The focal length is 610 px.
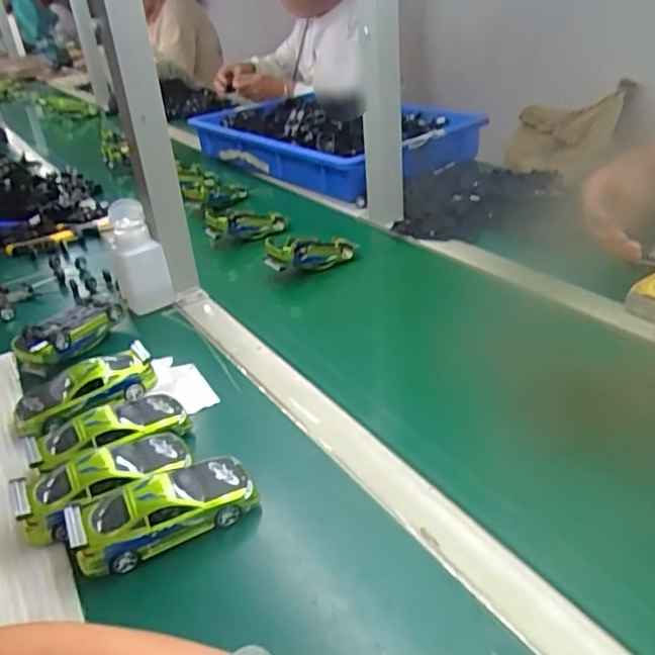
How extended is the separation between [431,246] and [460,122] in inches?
13.81

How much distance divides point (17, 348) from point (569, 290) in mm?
615

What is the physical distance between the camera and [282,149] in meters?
1.107

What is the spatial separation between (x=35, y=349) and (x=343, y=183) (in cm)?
56.8

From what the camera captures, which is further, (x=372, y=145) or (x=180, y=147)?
(x=180, y=147)

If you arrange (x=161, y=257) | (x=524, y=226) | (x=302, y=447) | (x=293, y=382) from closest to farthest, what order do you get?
(x=302, y=447) → (x=293, y=382) → (x=161, y=257) → (x=524, y=226)

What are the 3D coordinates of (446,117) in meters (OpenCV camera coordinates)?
(0.215, -0.380, 1.106)

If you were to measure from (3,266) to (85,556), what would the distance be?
66.7 cm

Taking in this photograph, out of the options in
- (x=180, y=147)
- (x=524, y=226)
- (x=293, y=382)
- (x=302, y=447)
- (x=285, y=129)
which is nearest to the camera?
(x=302, y=447)

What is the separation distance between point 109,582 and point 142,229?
41.6 centimetres

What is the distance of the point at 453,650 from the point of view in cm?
36.2

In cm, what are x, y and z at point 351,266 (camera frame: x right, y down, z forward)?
(3.3, -8.4, 84.0)

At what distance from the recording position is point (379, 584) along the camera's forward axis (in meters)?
0.403

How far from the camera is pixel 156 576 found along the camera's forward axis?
16.99 inches

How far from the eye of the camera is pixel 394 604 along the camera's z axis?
1.284 ft

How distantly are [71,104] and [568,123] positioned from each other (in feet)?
5.079

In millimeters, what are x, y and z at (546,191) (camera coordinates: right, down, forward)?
(326, -203, 909)

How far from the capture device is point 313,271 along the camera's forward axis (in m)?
0.821

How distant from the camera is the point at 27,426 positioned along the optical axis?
548 mm

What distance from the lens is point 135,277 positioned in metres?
0.750

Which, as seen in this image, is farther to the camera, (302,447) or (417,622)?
(302,447)

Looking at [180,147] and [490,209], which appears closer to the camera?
[490,209]

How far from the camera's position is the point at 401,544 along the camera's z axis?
424mm
